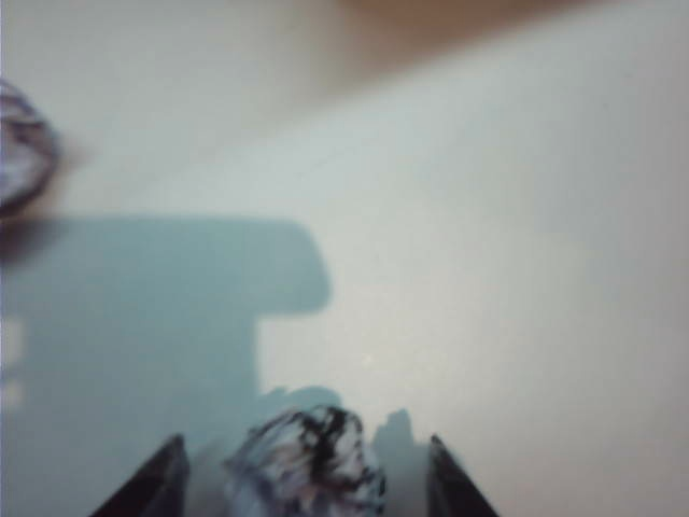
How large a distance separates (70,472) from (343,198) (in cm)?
9.2

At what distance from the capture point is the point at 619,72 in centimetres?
14.2

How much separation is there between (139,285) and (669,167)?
146 mm

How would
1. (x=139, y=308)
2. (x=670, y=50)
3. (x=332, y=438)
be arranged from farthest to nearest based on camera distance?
(x=670, y=50) > (x=139, y=308) > (x=332, y=438)

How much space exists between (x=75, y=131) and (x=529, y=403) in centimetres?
13.4

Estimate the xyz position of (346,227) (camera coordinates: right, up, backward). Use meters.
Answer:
(-0.002, 0.008, -0.127)

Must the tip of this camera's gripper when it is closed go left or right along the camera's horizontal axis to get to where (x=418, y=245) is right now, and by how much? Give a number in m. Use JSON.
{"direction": "right", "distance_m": 0.026}

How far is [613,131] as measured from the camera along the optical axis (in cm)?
13.9

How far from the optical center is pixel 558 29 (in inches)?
5.58

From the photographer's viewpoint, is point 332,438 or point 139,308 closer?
point 332,438

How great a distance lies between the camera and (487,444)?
0.123 metres

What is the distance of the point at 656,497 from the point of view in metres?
0.125

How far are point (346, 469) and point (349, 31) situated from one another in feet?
0.364

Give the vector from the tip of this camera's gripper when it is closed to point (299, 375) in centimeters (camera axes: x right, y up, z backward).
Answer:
(-0.4, 0.9, -2.6)

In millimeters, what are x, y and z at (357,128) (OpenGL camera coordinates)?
(1, 35, -131)

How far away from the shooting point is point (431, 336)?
4.94 inches

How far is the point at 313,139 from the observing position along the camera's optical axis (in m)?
0.130

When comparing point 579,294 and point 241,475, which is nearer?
point 241,475

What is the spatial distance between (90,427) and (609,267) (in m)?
0.137

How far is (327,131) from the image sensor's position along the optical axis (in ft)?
0.428

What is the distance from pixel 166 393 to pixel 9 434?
3.6 cm

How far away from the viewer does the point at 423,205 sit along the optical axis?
5.12 inches

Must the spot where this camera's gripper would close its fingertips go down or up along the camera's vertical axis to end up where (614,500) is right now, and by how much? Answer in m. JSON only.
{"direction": "down", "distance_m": 0.023}

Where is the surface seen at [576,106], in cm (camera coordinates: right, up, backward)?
(6.3, 4.3, -13.9)

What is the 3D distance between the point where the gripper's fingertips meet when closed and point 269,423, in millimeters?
11

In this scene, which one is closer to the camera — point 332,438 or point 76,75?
point 332,438

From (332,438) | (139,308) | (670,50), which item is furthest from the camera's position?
(670,50)
